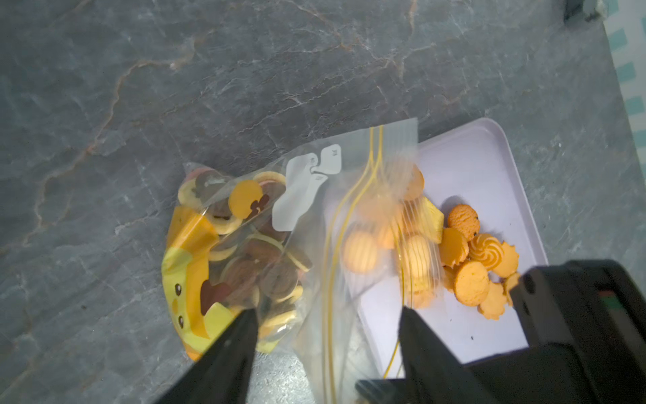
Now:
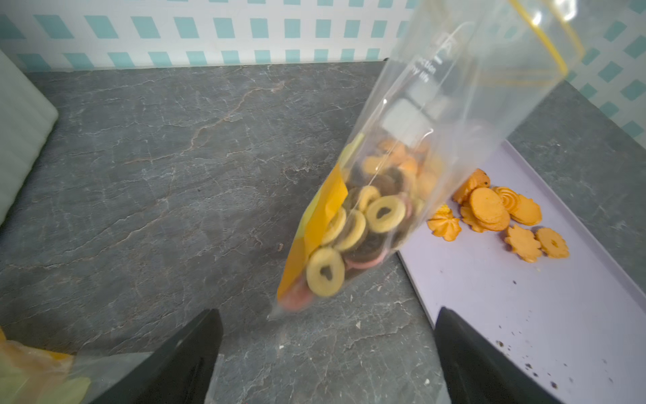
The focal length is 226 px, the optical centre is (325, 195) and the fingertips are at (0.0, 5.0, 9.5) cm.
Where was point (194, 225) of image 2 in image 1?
[95, 365]
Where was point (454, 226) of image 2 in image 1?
[429, 296]
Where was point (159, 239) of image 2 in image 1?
[45, 399]
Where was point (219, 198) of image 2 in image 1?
[123, 314]
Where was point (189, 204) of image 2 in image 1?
[75, 335]
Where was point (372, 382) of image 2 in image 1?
out of view
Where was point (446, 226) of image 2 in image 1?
[423, 297]
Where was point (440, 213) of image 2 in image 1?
[419, 286]
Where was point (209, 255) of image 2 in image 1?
[133, 400]
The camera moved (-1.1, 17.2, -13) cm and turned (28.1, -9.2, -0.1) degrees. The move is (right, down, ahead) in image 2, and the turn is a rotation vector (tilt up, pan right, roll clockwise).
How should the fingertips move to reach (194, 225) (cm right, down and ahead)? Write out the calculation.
Match in image 1: (95, 365)
Lens distortion: small
With the camera's turn undone = (95, 365) rotated by (-28.1, 9.2, 0.1) degrees = (29, 588)
Disparity in y = 588 − 225 = 363 px
Pixels from centre = 588 − 195 = 393 px
Depth = (focal length × move down − pixels from centre × move ahead) / disparity = (226 × 17.2 − 393 × (-13)) / 363 = (3887.2 − (-5109)) / 363 = 8996.2 / 363 = 24.8 cm
Right of the camera ≈ -14.4 cm
Down from the camera ≈ 3.1 cm
From the fingertips = (right, down, depth) − fingertips = (-14.4, 3.1, 24.8) − (0.0, 5.0, 9.5) = (-14.4, -1.9, 15.3) cm
Between the fingers? no
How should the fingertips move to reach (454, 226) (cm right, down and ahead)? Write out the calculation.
Match in image 1: (429, 296)
Lens distortion: small
With the camera's turn undone = (429, 296) rotated by (-28.1, 9.2, 0.1) degrees = (551, 520)
Disparity in y = 520 − 226 = 294 px
Pixels from centre = 520 − 195 = 325 px
Depth = (focal length × move down − pixels from centre × move ahead) / disparity = (226 × 17.2 − 325 × (-13)) / 294 = (3887.2 − (-4225)) / 294 = 8112.2 / 294 = 27.6 cm
Right of the camera ≈ 15.6 cm
Down from the camera ≈ 3.6 cm
From the fingertips = (right, down, depth) − fingertips = (15.6, 3.6, 27.6) − (0.0, 5.0, 9.5) = (15.6, -1.4, 18.1) cm
Between the fingers? no
